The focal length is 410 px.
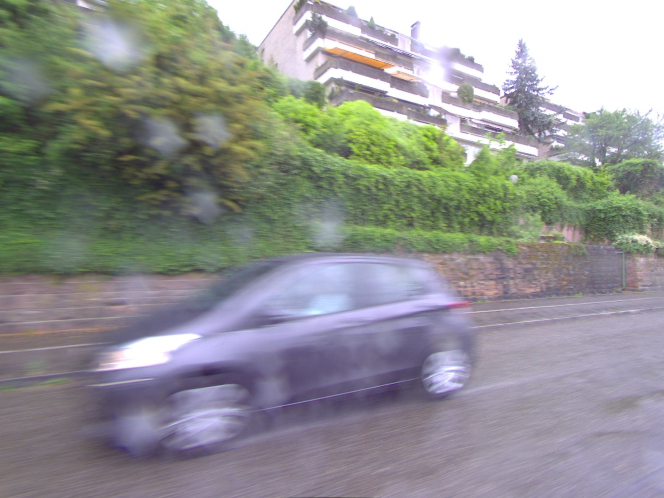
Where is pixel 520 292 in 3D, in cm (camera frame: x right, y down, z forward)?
(641, 143, 1388)

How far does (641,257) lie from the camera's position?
1882 cm

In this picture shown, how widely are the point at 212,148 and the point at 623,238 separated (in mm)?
18505

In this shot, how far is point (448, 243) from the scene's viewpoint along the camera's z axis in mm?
12460

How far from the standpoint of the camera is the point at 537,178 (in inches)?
747

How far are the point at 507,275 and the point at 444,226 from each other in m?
2.77

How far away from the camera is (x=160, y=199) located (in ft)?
28.6

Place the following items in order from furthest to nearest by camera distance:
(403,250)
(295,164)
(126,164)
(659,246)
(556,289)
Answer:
(659,246) > (556,289) > (403,250) > (295,164) > (126,164)

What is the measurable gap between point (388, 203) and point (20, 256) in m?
8.80

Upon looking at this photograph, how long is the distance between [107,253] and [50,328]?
1546 millimetres

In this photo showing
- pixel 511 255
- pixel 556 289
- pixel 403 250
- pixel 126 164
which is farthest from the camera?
pixel 556 289

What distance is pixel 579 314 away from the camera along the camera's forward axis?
10.5 meters

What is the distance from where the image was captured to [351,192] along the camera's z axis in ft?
37.8

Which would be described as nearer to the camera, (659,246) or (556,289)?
(556,289)

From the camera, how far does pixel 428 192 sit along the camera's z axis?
12.9m

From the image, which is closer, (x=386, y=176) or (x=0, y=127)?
(x=0, y=127)

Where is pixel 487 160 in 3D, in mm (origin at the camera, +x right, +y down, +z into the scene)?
(5294, -2901, 13967)

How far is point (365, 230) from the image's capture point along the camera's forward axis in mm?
10961

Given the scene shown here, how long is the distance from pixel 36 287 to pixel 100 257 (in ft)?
3.59

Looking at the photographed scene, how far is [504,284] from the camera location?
536 inches

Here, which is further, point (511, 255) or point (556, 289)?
point (556, 289)

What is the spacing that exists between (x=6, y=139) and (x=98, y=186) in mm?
1579

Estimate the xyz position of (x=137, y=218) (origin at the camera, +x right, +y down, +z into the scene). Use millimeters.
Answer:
(-4055, -608, 8536)
